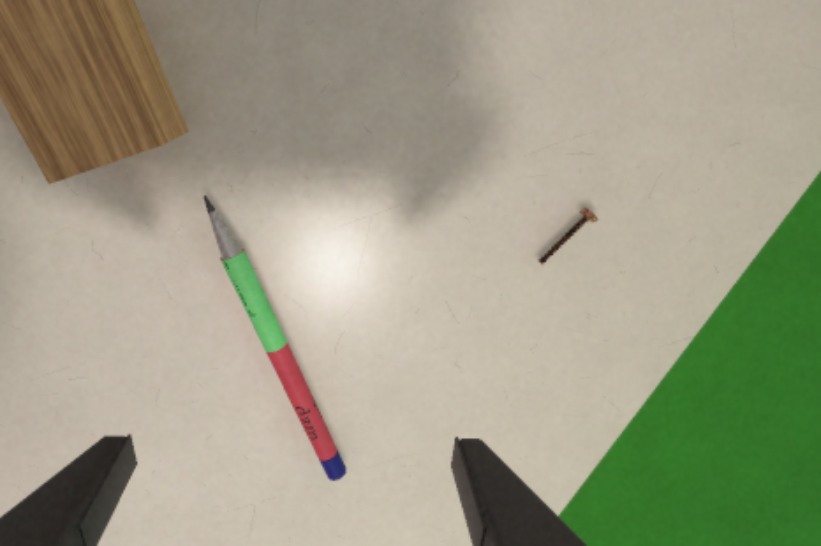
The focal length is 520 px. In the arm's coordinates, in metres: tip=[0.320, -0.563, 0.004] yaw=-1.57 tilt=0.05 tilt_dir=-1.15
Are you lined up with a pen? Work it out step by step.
Pen: pixel (275, 346)
Spot straight below the gripper: (301, 299)
Offset right in the image ≈ -0.011 m
Offset up in the image ≈ -0.017 m
Image right, in the arm's axes = (cos(yaw), sin(yaw)) = (cos(-1.57), sin(-1.57)) = (0.001, -1.000)
Image up, in the arm's axes = (-sin(yaw), cos(yaw)) = (1.000, 0.001)
Move = offset right × image right + offset up × image up = -0.011 × (0.001, -1.000) + (-0.017) × (1.000, 0.001) = (-0.017, 0.011) m
Goal = tip + move = (0.320, -0.563) + (-0.017, 0.011) = (0.303, -0.552) m
Distance to move = √((-0.017)² + 0.011²) = 0.02025 m
Lined up (within 0.02 m)? 0.02025 ≥ 0.02, so no
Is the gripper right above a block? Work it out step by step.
Block: pixel (53, 32)
Spot straight below the gripper: (301, 299)
Offset right in the image ≈ -0.063 m
Offset up in the image ≈ 0.093 m
Image right, in the arm's axes = (cos(yaw), sin(yaw)) = (cos(-1.57), sin(-1.57)) = (0.001, -1.000)
Image up, in the arm's axes = (-sin(yaw), cos(yaw)) = (1.000, 0.001)
Move = offset right × image right + offset up × image up = -0.063 × (0.001, -1.000) + 0.093 × (1.000, 0.001) = (0.093, 0.063) m
Goal = tip + move = (0.320, -0.563) + (0.093, 0.063) = (0.413, -0.500) m
Distance to move = √(0.093² + 0.063²) = 0.112 m
Lined up (within 0.02 m)? 0.112 ≥ 0.02, so no
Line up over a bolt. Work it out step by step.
Bolt: pixel (569, 233)
Spot straight below the gripper: (301, 299)
Offset right in the image ≈ 0.105 m
Offset up in the image ≈ 0.029 m
Image right, in the arm's axes = (cos(yaw), sin(yaw)) = (cos(-1.57), sin(-1.57)) = (0.001, -1.000)
Image up, in the arm's axes = (-sin(yaw), cos(yaw)) = (1.000, 0.001)
Move = offset right × image right + offset up × image up = 0.105 × (0.001, -1.000) + 0.029 × (1.000, 0.001) = (0.029, -0.105) m
Goal = tip + move = (0.320, -0.563) + (0.029, -0.105) = (0.349, -0.668) m
Distance to move = √(0.029² + (-0.105)²) = 0.109 m
Lined up to begin with (within 0.02 m)? 0.109 ≥ 0.02, so no
